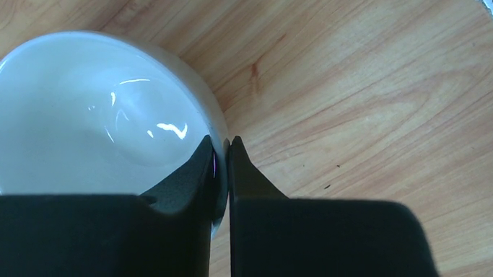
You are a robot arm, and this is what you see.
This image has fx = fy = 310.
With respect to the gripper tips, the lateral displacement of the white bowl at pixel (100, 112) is 7 cm left.
